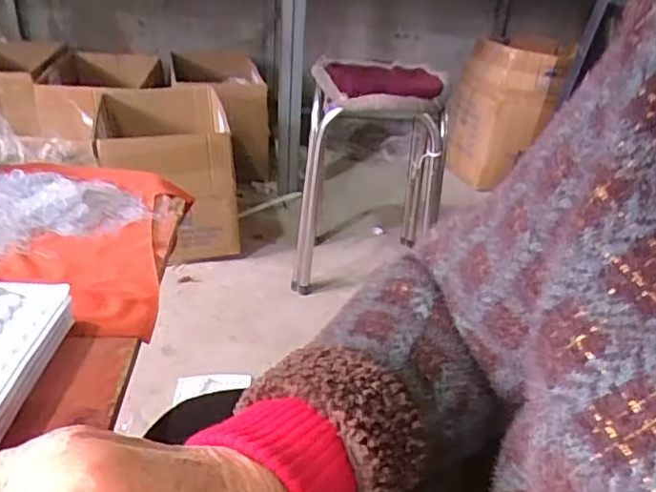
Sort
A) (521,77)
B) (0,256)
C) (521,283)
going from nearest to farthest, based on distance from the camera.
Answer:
(521,283) → (0,256) → (521,77)

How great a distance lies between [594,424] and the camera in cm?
17.3

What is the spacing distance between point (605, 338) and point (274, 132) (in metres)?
1.594

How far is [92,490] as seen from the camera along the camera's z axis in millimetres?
156

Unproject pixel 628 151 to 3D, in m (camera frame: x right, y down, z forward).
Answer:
(0.088, -0.028, 0.167)

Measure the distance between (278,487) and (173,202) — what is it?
14.75 inches

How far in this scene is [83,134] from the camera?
5.279 feet

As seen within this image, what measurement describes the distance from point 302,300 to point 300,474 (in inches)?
43.13

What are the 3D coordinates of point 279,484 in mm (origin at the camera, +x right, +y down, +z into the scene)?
(-17, 83, 205)

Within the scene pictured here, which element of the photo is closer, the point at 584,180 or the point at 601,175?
the point at 601,175

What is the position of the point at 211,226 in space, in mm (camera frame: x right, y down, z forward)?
(-266, -45, 1360)

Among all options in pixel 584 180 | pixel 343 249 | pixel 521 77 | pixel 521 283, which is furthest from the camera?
pixel 521 77

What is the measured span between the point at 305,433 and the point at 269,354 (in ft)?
3.161

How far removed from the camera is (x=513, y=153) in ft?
6.107

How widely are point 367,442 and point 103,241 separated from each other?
310mm

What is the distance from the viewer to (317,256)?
1454 millimetres

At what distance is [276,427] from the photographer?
9.08 inches

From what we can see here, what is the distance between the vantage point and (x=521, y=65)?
178.6 cm

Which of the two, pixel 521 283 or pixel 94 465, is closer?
pixel 94 465

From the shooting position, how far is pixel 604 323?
0.176 m

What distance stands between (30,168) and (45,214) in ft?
0.281

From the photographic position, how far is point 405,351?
0.284 meters

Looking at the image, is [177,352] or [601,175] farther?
[177,352]
